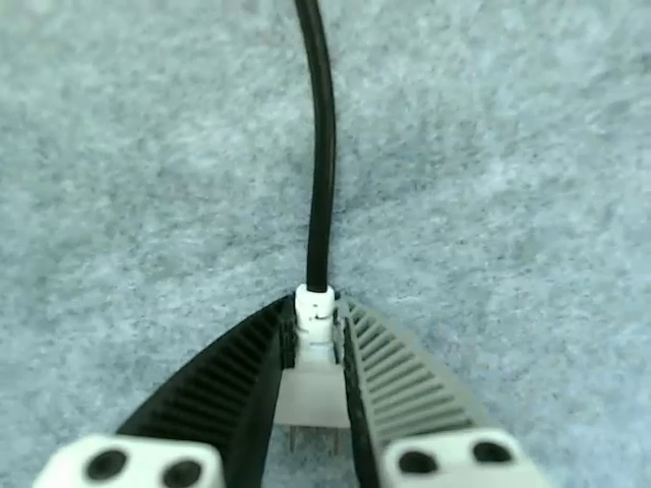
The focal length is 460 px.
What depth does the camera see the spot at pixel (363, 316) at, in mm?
approximately 119 mm

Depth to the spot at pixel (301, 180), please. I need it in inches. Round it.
approximately 6 in

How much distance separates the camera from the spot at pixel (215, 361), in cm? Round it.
approximately 10 cm

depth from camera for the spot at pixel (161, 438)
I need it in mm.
approximately 80 mm

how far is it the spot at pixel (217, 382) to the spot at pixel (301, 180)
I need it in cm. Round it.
approximately 7 cm

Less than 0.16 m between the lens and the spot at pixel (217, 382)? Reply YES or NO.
YES

